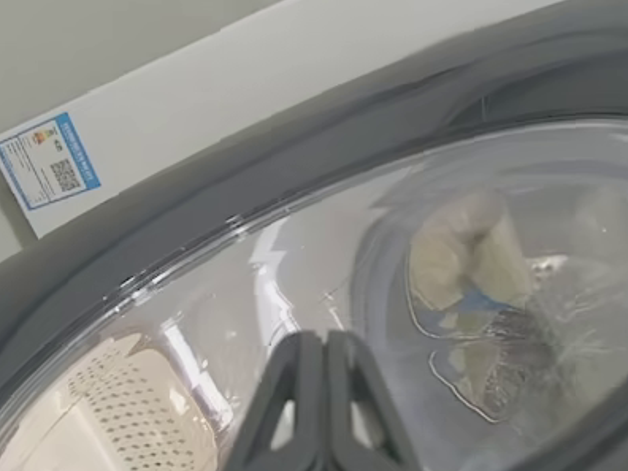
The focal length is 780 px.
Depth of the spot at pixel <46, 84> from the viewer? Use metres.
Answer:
0.808 metres
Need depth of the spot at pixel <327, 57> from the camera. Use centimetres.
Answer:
49.7 centimetres
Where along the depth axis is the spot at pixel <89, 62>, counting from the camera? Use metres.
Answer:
0.861 metres
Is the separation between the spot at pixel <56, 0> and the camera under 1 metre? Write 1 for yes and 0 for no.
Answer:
1
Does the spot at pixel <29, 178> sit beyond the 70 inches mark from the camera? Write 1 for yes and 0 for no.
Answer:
0
